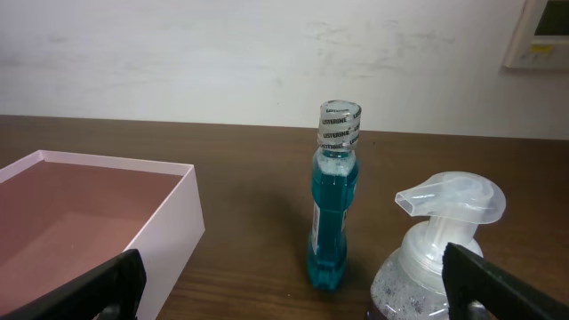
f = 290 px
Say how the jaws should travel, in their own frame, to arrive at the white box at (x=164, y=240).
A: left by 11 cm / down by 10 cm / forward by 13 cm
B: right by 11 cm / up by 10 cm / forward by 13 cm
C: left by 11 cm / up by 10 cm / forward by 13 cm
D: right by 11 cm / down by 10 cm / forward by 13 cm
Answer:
A
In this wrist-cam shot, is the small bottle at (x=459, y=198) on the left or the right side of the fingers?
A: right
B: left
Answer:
A
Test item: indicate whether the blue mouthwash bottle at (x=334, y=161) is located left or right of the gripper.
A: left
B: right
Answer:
B
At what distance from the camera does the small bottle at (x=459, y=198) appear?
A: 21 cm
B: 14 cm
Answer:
B
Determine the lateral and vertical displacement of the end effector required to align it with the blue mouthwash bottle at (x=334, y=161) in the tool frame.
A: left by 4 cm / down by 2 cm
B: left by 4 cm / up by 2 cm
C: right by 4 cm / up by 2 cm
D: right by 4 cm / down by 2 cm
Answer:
D
